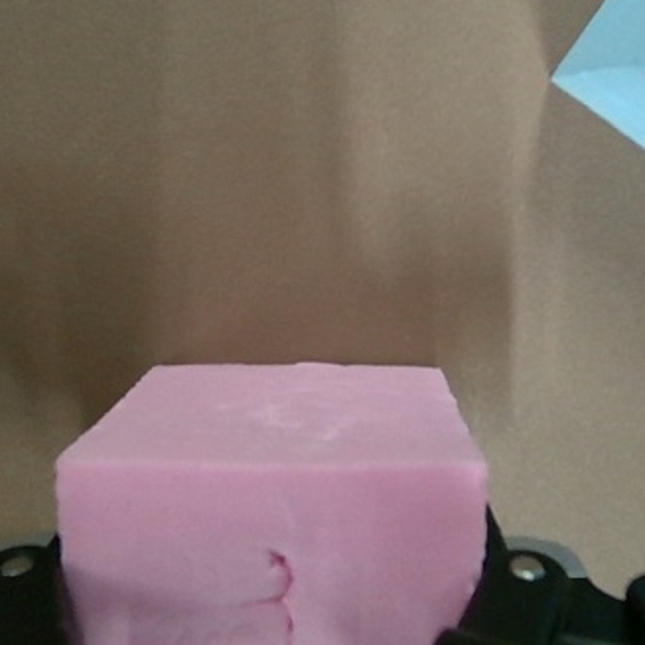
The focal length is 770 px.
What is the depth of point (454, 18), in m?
0.16
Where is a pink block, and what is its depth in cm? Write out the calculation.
Location: (275, 527)
Edge pixels: (60, 530), (484, 530)
Size in pixels = 484 − 60 = 424 px
Physical size ≈ 6.1 cm
Distance = focal length × physical size / size in pixels = 770 × 6.1 / 424 = 11.1 cm
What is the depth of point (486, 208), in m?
0.16
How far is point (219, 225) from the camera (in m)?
0.16
